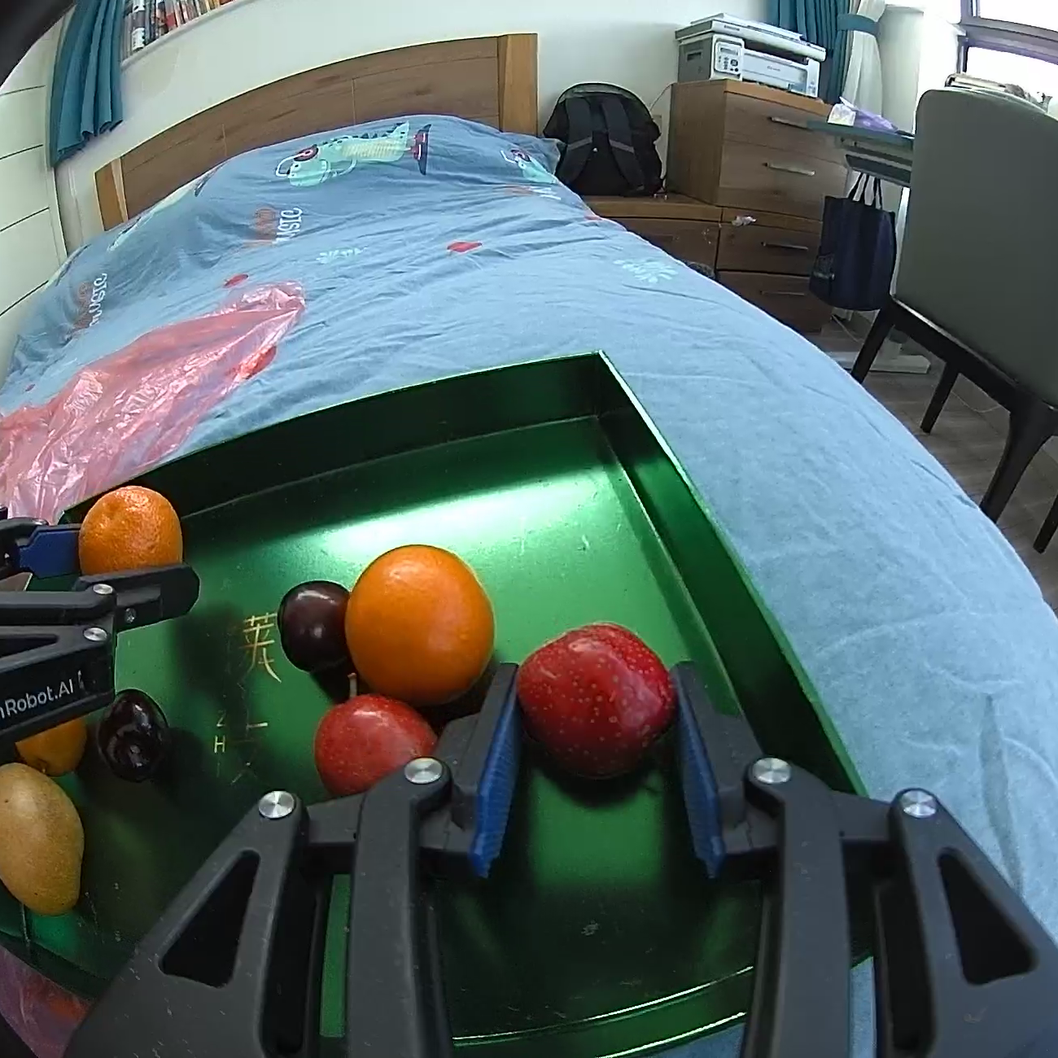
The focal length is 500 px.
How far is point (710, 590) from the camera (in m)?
0.136
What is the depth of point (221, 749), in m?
0.112
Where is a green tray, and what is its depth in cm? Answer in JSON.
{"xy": [599, 942], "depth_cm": 8.7}
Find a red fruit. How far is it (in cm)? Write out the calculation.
Pixel: (594, 692)
Edge pixels: (544, 645), (648, 749)
Span in pixels = √((648 − 544)² + (749 − 645)²) = 147 px
Physical span ≈ 3.1 cm
Depth = focal length × physical span / span in pixels = 500 × 3.1 / 147 = 10.5 cm
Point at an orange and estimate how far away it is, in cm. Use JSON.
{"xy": [417, 622], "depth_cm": 10.8}
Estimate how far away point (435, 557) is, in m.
0.117
